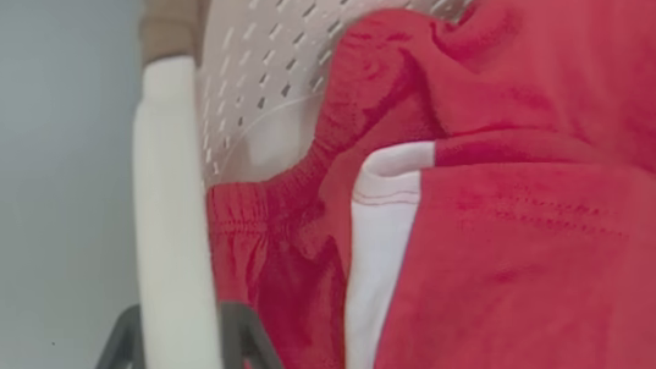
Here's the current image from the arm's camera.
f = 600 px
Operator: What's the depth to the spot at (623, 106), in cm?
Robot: 21.5 cm
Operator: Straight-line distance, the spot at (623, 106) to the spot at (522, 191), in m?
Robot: 0.058 m
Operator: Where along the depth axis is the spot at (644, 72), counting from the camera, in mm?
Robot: 216 mm
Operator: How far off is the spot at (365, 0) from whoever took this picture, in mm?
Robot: 202 mm
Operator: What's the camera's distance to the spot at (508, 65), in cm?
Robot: 20.4 cm
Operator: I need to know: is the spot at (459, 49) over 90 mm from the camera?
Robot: Yep
